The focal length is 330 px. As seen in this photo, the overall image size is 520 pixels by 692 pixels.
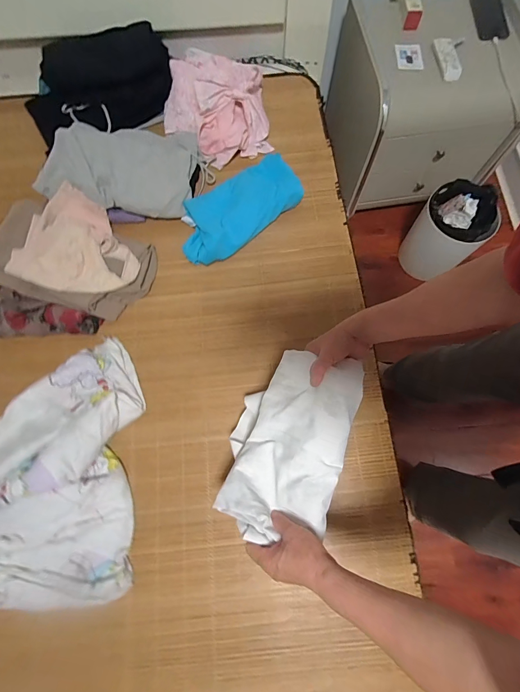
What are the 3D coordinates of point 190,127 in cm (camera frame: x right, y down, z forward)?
(-17.2, -53.8, 80.5)

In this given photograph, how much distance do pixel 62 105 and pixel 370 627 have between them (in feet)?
3.832

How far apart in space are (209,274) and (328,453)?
479 mm

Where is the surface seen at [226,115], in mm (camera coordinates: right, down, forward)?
(-82, -563, 800)

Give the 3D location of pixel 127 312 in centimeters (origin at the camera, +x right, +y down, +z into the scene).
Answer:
(-30.1, -7.6, 74.2)

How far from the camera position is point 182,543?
60.6 centimetres

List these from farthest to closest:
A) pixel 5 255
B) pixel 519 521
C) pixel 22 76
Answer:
pixel 22 76 > pixel 5 255 > pixel 519 521

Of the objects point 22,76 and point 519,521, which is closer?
point 519,521

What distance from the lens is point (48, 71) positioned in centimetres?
76.0

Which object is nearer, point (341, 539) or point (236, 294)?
point (341, 539)

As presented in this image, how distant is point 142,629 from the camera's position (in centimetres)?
56.6

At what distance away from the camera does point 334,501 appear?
61.8cm

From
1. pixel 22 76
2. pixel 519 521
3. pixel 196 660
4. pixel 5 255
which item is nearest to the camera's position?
pixel 519 521

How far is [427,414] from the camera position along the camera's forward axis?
3.529ft

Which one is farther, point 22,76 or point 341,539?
point 22,76

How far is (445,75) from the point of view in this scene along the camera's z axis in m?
0.873

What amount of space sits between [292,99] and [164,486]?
1.030 m

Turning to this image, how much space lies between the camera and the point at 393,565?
586mm

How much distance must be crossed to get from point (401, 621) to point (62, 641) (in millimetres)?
577

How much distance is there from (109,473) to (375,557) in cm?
51.4

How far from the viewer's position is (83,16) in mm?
891

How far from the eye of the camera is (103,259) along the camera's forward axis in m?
0.723

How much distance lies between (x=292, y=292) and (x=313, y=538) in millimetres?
487
